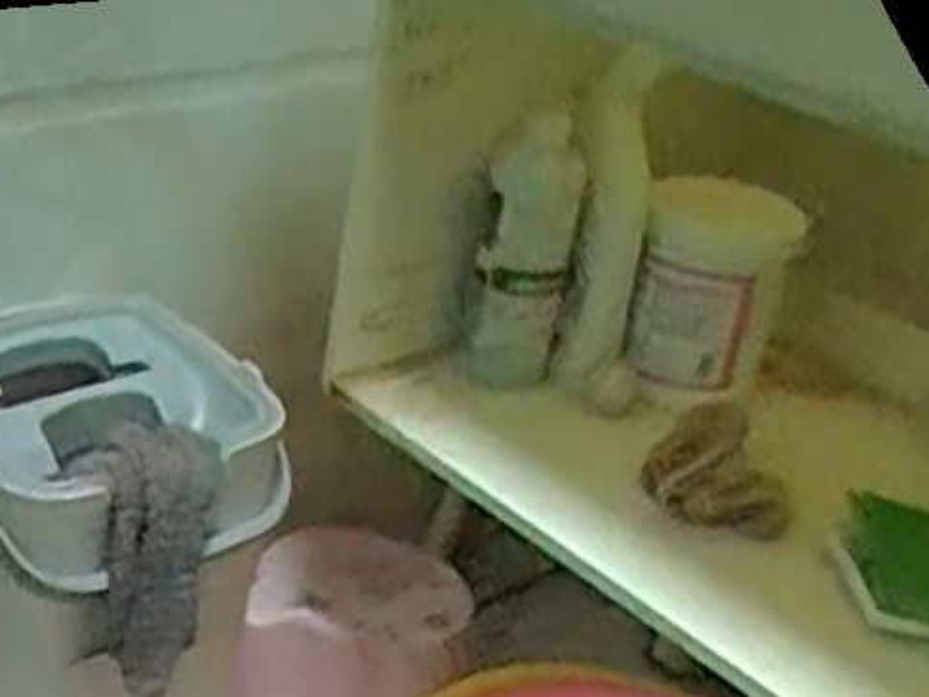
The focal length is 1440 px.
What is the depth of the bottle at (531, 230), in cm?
98.8
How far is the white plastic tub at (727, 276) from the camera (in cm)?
100.4
